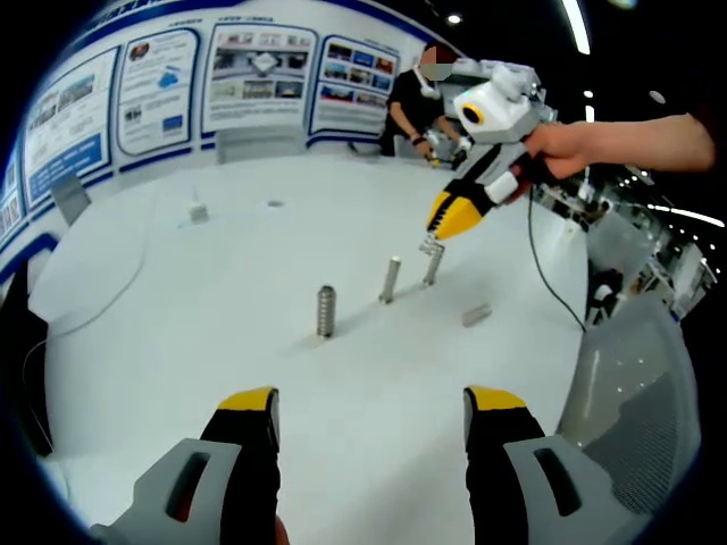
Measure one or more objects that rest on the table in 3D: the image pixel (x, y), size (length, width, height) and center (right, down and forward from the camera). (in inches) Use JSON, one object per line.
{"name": "metal cylinder", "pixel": [326, 296], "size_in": [0.6, 0.3, 2.2], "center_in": [-1.3, 1.5, 8.4]}

